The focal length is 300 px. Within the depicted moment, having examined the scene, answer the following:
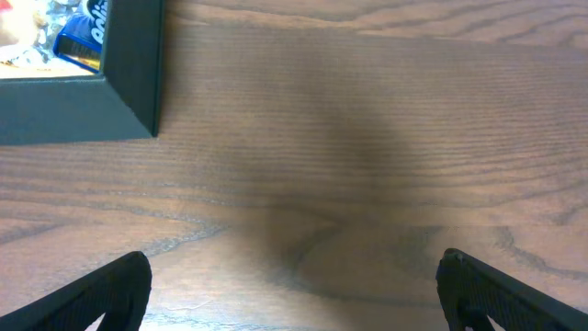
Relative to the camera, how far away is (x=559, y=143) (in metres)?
0.260

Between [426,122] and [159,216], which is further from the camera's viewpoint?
[426,122]

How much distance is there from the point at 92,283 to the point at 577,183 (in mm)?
339

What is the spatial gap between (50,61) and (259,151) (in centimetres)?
14.8

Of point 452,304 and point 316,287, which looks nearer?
point 452,304

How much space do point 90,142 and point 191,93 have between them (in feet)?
0.275

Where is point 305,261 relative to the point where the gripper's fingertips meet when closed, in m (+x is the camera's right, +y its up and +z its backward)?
(0.010, -0.033, -0.114)

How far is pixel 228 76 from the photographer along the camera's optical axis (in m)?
0.253

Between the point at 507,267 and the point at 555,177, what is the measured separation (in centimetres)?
9.4

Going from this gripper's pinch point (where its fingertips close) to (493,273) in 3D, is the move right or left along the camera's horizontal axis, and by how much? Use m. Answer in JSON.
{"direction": "right", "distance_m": 0.052}

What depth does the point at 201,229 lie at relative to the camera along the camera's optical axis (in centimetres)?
20.9

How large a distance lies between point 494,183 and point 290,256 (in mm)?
177

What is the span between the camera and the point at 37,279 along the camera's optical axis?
0.190 m

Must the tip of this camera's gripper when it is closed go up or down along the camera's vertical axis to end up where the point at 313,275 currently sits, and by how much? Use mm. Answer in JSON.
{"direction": "down", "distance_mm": 42}

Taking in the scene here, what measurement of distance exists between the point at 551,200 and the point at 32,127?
1.280 ft

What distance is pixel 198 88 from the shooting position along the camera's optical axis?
24.6cm

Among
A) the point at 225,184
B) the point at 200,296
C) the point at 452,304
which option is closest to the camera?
the point at 452,304

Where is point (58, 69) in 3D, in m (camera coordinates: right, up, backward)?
(-0.149, 0.060, -0.189)

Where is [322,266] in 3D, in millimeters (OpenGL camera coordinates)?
(21, -71, -208)

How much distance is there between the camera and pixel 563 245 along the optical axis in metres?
0.229

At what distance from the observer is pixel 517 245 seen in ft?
0.741

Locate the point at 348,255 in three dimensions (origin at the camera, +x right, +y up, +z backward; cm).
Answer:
(4.1, -6.5, -21.3)

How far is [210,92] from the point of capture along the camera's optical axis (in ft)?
0.809

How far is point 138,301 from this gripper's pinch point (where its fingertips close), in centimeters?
4.7

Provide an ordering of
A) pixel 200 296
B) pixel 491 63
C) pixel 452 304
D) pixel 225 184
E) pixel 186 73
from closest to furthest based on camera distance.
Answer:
pixel 452 304 → pixel 200 296 → pixel 225 184 → pixel 186 73 → pixel 491 63

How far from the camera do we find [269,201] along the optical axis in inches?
8.67

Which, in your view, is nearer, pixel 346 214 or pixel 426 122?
pixel 346 214
